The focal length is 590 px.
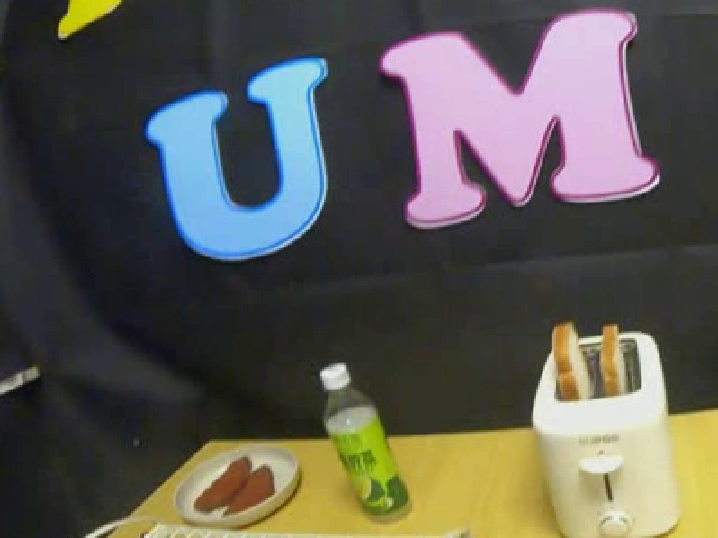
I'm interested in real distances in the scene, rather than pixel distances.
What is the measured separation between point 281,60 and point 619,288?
2.094ft

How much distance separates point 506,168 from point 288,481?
0.562 meters

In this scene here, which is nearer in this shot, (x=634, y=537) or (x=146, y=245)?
(x=634, y=537)

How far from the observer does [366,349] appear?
89.7cm

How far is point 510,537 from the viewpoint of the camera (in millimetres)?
535

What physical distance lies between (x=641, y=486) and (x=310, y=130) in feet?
2.268

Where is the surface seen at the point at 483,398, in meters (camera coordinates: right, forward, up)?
(0.181, 0.850, -0.222)

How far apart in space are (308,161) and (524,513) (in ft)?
2.022

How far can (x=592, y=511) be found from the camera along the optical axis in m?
0.458

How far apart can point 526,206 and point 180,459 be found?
87.1 centimetres

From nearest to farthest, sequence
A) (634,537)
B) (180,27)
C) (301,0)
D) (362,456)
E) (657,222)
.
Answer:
1. (634,537)
2. (362,456)
3. (657,222)
4. (301,0)
5. (180,27)

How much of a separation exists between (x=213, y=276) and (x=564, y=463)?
0.678 metres

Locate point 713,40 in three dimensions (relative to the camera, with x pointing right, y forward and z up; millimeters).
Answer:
(437, 646, 382)

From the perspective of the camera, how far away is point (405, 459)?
77.1cm

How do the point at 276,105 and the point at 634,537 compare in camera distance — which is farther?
the point at 276,105

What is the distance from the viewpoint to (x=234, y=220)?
0.922 m

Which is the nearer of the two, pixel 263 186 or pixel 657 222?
pixel 657 222

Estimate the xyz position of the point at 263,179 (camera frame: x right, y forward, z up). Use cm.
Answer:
(-15.3, 89.2, 15.5)

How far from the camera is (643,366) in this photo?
1.699 feet

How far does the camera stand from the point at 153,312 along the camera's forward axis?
40.53 inches

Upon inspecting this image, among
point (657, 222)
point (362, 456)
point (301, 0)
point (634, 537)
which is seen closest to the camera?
point (634, 537)

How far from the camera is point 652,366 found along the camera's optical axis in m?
0.512

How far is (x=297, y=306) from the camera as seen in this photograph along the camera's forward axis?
0.920 m
